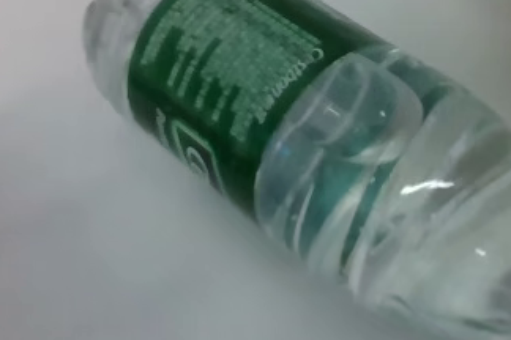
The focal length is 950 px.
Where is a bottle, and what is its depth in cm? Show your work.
Position in the image: (360, 156)
Opposite edges: (314, 270), (446, 78)
Size in the image = sqrt((446 - 314)**2 + (270 - 78)**2) = 233 px
Actual size ~ 5.6 cm
Distance = focal length * actual size / size in the image = 950 * 5.6 / 233 = 22.8 cm
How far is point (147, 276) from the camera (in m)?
0.278
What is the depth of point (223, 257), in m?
0.276
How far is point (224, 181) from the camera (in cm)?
24.3
